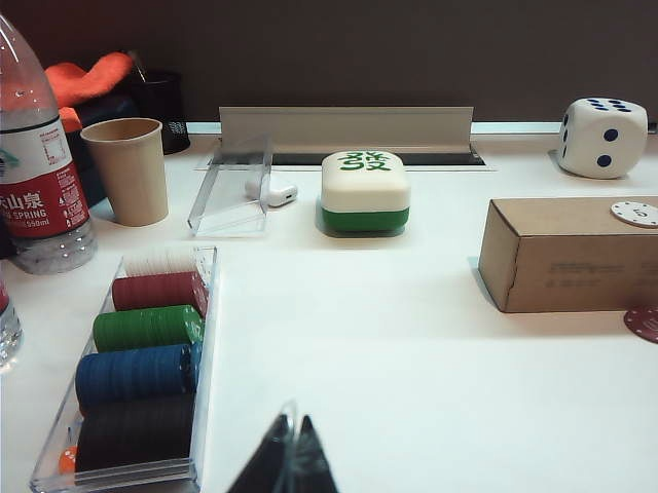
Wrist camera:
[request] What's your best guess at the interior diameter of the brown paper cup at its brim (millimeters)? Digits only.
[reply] 60
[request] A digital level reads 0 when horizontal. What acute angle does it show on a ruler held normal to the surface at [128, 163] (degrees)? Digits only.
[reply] 7
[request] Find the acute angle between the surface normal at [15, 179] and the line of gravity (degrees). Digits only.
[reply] 89
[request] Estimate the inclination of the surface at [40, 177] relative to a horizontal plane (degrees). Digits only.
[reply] 89
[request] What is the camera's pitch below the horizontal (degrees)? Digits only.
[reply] 31
